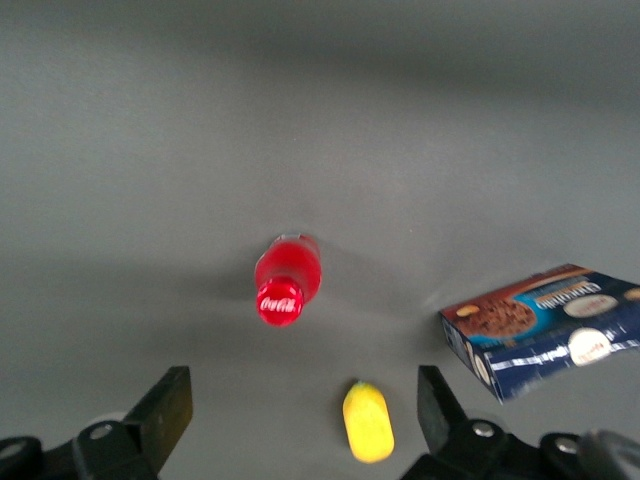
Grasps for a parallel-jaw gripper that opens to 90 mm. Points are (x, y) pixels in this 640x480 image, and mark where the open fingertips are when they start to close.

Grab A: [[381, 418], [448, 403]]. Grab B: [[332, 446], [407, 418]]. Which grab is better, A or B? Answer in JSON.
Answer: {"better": "B", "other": "finger_hits_object"}

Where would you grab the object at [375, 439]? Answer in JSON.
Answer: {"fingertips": [[335, 422], [395, 408]]}

